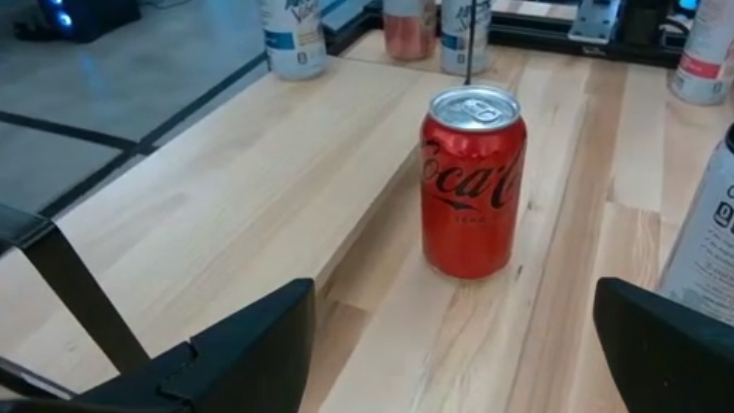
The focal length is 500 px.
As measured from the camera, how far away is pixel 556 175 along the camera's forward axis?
0.460m

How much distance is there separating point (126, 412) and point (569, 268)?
368mm

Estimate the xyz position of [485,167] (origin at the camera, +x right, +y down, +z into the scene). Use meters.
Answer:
(0.071, -0.023, 0.295)

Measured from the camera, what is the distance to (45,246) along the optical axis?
14.7 cm

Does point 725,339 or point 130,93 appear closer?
point 725,339

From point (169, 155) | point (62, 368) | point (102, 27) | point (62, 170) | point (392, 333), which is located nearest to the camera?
point (62, 368)

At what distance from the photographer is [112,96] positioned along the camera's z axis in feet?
7.765

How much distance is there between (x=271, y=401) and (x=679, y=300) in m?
0.233

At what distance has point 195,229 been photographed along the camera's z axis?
1.170ft

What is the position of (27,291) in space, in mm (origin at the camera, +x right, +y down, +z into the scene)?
(-206, 52, 320)

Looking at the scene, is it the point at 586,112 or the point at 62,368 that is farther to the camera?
the point at 586,112

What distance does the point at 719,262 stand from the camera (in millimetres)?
209

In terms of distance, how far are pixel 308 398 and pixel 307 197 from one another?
0.143m

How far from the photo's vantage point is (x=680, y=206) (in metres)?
0.417

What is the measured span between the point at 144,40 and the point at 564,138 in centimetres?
293.7

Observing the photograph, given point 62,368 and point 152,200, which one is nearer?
point 62,368

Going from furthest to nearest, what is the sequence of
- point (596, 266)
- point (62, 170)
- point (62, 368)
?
point (62, 170) → point (596, 266) → point (62, 368)

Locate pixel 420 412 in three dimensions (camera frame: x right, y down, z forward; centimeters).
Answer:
(3.2, 12.1, 29.0)

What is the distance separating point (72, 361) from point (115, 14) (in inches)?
126.22

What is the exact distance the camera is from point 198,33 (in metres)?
2.985

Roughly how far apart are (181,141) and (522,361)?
1.079 feet

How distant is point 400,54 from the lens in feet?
2.153

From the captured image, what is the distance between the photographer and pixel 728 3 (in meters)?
0.470
